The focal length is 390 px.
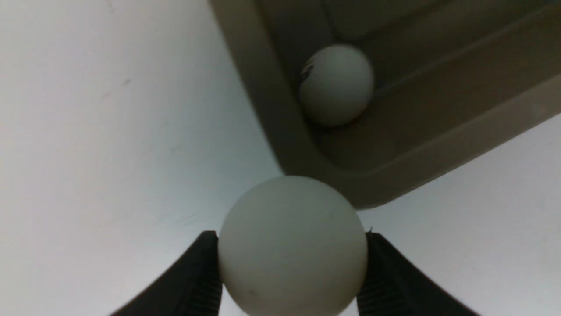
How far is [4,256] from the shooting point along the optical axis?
0.215 metres

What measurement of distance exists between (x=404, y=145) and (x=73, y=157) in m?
0.174

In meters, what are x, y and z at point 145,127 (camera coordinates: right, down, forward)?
(-0.077, -0.020, 0.222)

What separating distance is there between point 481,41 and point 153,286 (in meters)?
0.240

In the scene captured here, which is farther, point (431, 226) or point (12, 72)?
point (431, 226)

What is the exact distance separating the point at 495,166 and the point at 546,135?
0.040 metres

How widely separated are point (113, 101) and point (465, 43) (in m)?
0.210

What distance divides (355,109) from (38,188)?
0.177m

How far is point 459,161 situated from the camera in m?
0.145

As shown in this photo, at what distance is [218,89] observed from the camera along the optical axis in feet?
0.742

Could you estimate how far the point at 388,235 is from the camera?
0.242 m

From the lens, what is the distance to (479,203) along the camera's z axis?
24.8cm

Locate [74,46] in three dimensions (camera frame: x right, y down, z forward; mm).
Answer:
(-113, -63, 216)

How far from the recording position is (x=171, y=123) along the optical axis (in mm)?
224

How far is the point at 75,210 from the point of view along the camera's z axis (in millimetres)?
219

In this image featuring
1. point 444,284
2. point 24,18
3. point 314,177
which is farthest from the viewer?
point 444,284

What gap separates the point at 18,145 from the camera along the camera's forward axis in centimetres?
21.5

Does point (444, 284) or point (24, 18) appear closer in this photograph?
point (24, 18)

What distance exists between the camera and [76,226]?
0.219 metres

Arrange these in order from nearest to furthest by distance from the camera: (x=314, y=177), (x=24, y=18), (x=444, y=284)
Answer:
(x=314, y=177), (x=24, y=18), (x=444, y=284)

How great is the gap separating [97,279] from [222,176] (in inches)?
3.50

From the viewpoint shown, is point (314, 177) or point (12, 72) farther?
point (12, 72)

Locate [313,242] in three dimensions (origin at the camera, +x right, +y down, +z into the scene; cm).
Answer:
(0.8, 1.9, 9.7)
